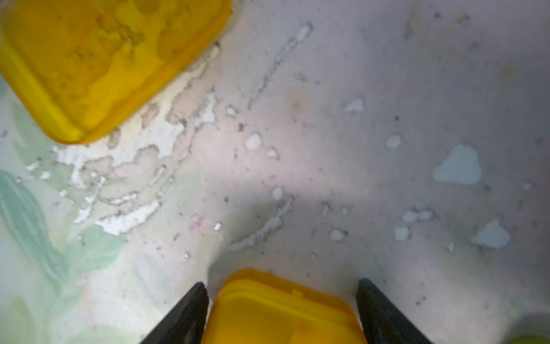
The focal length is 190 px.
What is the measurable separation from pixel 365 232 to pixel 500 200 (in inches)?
2.44

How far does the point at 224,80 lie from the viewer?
0.290 ft

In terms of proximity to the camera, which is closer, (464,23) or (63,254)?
(464,23)

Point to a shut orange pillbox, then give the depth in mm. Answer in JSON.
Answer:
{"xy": [283, 315], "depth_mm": 83}

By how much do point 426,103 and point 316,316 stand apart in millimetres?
100

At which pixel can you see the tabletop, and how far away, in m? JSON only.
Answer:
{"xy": [387, 119], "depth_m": 0.087}

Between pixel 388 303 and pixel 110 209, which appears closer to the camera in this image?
pixel 388 303

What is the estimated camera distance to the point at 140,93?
8.8 centimetres

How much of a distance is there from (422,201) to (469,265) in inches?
1.49

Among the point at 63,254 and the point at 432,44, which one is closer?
the point at 432,44

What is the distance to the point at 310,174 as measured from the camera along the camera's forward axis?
91 millimetres

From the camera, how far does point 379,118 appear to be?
8.7 cm

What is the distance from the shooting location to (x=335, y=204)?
0.092m

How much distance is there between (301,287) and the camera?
0.096 m

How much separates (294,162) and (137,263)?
0.311ft

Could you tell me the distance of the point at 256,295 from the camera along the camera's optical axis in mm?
86

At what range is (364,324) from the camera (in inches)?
3.39

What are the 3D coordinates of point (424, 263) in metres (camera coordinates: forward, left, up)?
(0.093, -0.071, -0.039)

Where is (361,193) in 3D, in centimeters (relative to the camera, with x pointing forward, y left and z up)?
(9.1, -4.0, -0.7)
